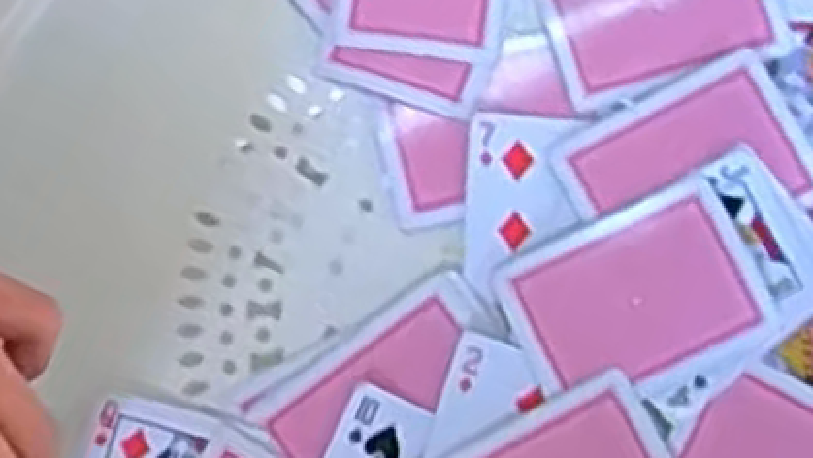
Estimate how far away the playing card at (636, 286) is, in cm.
46.8
